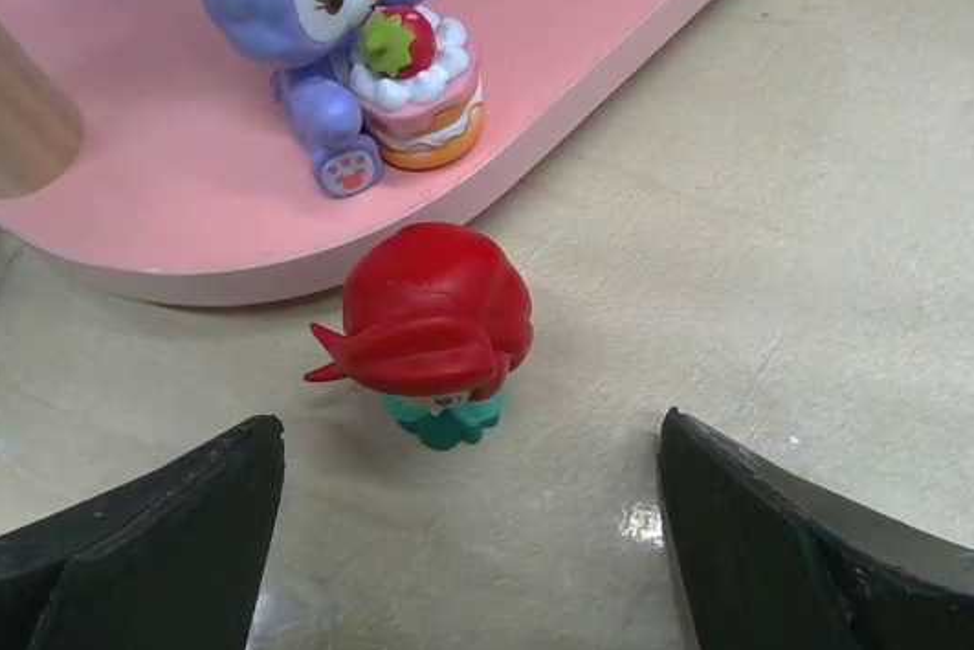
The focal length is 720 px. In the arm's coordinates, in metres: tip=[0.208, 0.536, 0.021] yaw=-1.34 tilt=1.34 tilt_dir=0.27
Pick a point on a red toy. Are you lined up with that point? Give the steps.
Red toy: at (437, 327)
Where the gripper would land, going straight down: (468, 434)
Offset right in the image ≈ 0.002 m
Offset up in the image ≈ 0.003 m
Image right, in the arm's axes = (cos(yaw), sin(yaw)) = (cos(-1.34), sin(-1.34)) = (0.229, -0.973)
Image up, in the arm's axes = (-sin(yaw), cos(yaw)) = (0.973, 0.229)
Move = offset right × image right + offset up × image up = 0.002 × (0.229, -0.973) + 0.003 × (0.973, 0.229) = (0.003, -0.001) m
New position = tip + move = (0.208, 0.536) + (0.003, -0.001) = (0.211, 0.535) m
Length of the move = √(0.003² + (-0.001)²) = 0.003 m
Lined up (within 0.02 m)? 0.003 < 0.02, so yes
